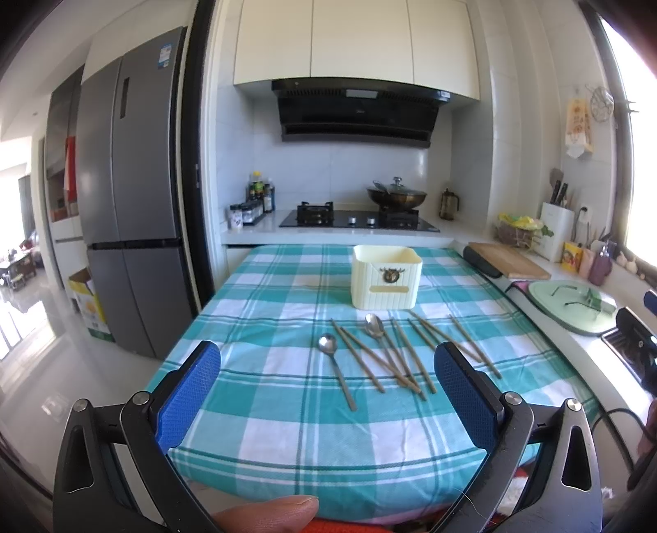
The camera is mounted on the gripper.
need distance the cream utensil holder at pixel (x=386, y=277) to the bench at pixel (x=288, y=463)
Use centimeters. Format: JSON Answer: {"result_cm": 43.8}
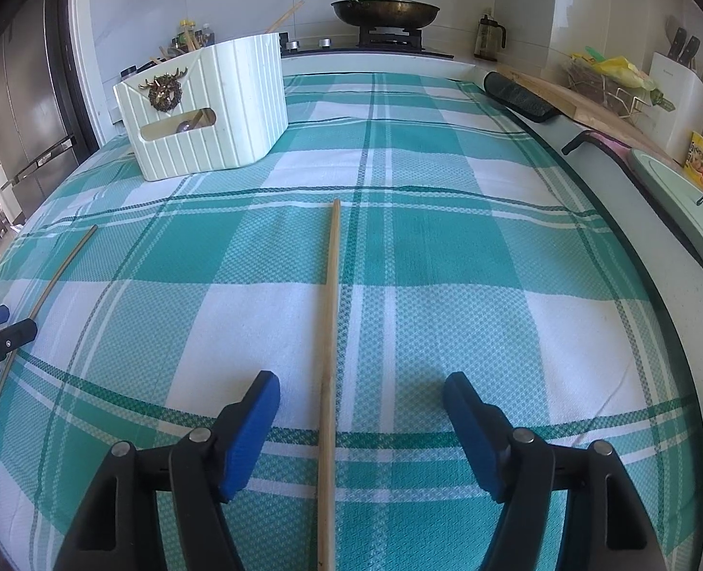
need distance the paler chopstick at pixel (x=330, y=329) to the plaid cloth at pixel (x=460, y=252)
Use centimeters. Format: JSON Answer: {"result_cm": 9.1}
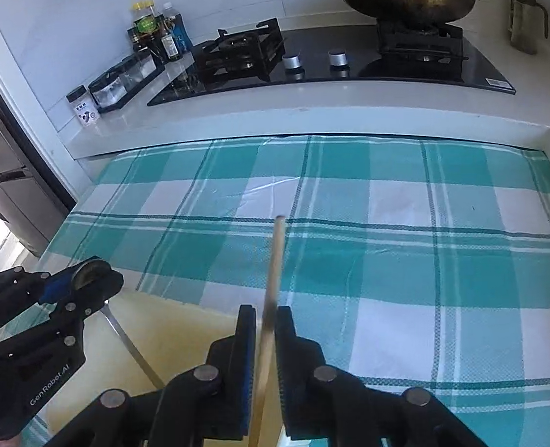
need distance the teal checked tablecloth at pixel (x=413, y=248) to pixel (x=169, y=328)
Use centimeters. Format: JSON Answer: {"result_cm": 25.6}
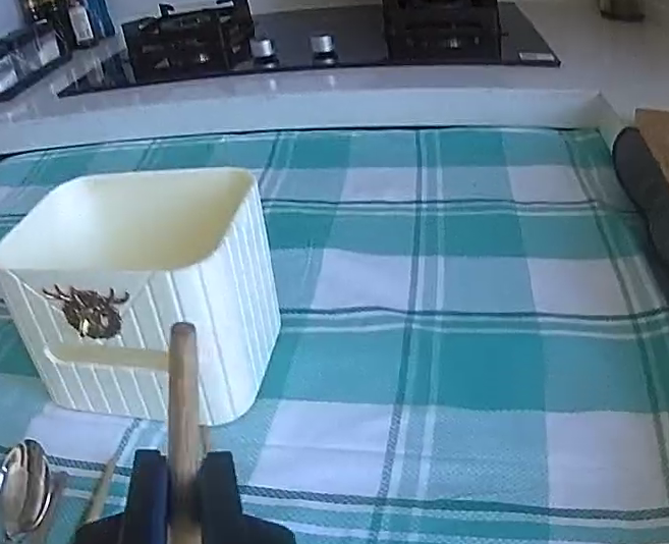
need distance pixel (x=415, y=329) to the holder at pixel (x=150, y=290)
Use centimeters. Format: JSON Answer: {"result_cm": 20.7}
